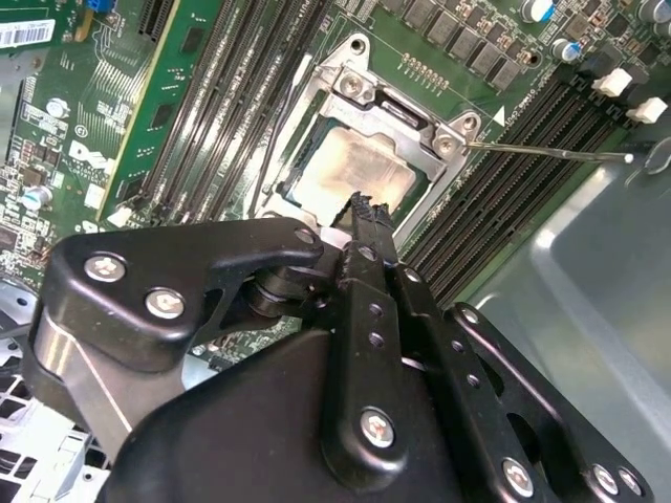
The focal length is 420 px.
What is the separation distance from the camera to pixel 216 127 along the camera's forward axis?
0.171m

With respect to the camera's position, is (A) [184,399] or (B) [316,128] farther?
(B) [316,128]

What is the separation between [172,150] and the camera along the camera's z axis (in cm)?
17.5

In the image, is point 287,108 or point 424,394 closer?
point 424,394

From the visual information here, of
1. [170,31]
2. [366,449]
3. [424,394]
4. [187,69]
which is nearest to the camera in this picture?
[366,449]

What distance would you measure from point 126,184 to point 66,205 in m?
0.054

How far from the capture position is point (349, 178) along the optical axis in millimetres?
178

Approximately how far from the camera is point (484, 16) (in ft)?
0.499

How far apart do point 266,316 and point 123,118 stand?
0.119m

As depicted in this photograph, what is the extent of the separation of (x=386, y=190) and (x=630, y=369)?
0.110 metres

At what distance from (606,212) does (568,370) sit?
0.071 meters

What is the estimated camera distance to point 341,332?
8.2cm

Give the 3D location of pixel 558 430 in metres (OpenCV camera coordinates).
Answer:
(0.049, 0.039, 0.090)

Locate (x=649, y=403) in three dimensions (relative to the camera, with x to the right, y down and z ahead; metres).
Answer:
(0.098, 0.048, 0.128)

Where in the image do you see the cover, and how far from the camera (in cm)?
[392,105], 16.5 cm

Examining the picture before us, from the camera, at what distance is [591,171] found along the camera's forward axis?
0.614ft

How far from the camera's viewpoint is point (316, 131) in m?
0.171

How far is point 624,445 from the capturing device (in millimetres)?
128

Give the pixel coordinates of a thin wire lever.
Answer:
[546, 152]
